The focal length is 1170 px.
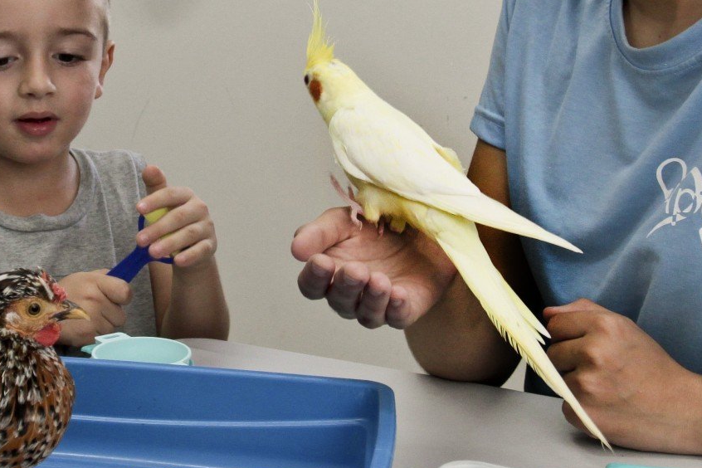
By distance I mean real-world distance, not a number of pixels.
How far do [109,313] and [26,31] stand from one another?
46 cm

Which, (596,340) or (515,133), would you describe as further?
(515,133)

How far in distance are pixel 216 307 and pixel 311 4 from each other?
115 centimetres

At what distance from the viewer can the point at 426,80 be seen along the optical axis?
247 centimetres

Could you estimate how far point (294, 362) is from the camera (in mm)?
1302

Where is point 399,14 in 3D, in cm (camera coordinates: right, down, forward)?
(10, -47, 248)

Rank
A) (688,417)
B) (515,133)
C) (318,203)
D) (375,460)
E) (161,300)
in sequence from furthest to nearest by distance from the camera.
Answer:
(318,203), (161,300), (515,133), (688,417), (375,460)

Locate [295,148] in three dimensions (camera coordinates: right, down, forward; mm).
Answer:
(-128, -196, 2678)

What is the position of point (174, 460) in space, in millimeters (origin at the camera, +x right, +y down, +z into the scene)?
(-156, 197, 1039)

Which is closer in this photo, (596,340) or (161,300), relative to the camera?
(596,340)

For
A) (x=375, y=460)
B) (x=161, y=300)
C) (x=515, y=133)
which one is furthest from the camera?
(x=161, y=300)

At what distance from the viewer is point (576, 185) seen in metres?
1.27

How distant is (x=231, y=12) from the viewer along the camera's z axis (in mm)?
2722

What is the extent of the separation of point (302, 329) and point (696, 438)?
181 cm

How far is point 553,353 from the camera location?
3.60ft

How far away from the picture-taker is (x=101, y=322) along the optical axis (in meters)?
1.32

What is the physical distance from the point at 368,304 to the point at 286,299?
1.76 m

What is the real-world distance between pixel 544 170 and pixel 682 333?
0.23 m

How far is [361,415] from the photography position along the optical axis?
1039 millimetres

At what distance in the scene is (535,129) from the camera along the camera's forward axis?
1325 millimetres

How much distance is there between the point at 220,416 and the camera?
3.49 ft

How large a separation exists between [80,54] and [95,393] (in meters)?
0.65

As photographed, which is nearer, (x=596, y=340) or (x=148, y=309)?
(x=596, y=340)
